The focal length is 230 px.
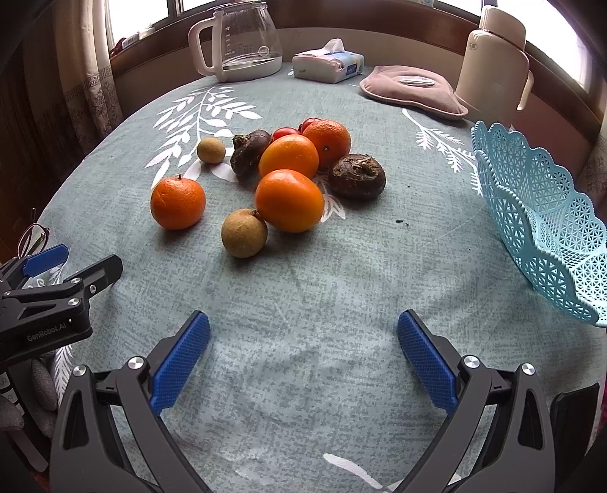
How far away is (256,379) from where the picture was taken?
0.309 feet

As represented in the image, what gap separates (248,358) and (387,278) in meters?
0.086

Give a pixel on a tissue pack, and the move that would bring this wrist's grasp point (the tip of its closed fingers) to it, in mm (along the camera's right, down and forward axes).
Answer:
[328,64], offset (45, -350, 176)

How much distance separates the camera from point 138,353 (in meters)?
0.101

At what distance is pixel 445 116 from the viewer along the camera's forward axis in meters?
0.243

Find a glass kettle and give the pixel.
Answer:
(242, 41)

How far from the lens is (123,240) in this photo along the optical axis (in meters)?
0.145

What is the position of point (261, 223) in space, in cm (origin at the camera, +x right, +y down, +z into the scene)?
(-2.2, -1.4, 12.8)

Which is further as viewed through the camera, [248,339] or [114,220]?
[114,220]

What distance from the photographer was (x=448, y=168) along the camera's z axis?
0.608ft

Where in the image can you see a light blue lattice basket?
(546,223)

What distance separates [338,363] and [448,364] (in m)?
0.050

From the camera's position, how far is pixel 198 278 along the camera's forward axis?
126 millimetres

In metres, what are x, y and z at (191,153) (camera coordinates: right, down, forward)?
(-0.116, -0.101, 0.213)

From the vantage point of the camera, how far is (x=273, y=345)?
0.103 metres

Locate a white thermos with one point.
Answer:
(493, 60)

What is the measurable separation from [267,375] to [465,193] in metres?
0.205

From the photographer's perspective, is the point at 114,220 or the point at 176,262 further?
the point at 114,220

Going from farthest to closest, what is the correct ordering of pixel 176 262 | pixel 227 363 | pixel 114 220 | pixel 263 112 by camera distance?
1. pixel 263 112
2. pixel 114 220
3. pixel 176 262
4. pixel 227 363

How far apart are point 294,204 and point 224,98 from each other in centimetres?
30.5

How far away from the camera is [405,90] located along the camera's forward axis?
0.835 feet
